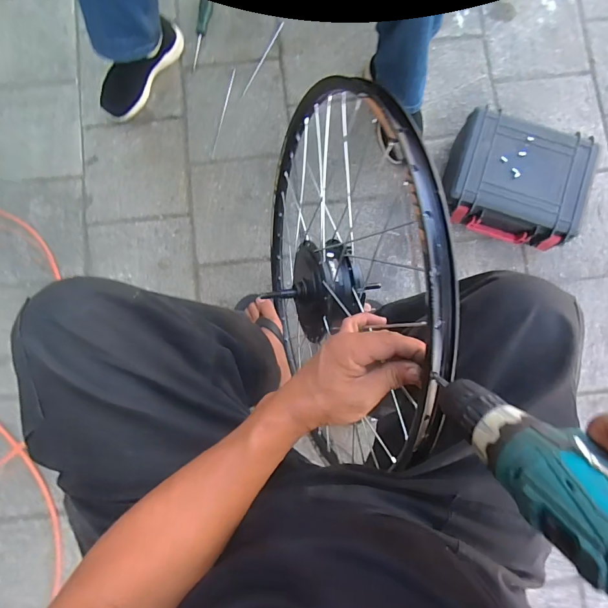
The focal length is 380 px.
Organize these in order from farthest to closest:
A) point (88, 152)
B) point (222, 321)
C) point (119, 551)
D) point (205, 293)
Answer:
point (88, 152) → point (205, 293) → point (222, 321) → point (119, 551)

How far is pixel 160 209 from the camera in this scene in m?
0.876

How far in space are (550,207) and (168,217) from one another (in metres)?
0.800

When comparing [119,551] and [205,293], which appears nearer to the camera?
[119,551]

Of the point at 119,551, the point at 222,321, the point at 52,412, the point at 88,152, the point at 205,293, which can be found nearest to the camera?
the point at 119,551

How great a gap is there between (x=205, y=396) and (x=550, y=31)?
4.047 ft

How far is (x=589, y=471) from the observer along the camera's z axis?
20.0 cm

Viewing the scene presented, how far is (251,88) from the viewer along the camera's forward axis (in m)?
0.940

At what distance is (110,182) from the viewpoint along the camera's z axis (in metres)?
0.893

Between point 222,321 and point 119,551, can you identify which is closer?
point 119,551

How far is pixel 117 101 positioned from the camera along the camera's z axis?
905 millimetres

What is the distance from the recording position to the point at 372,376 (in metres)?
0.352

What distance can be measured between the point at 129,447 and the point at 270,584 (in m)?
0.192

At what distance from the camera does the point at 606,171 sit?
0.891 metres

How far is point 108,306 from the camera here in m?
0.376

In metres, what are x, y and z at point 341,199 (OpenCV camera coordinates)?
(0.085, -0.240, 0.873)

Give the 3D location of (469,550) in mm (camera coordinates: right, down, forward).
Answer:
(154, 228, 352)

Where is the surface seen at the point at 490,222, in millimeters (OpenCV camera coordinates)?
(381, -167, 776)

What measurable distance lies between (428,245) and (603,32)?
116.0 cm

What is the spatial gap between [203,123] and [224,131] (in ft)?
0.185

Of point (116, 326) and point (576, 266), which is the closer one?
point (116, 326)

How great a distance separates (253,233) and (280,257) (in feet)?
0.378

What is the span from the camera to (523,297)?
0.382 metres
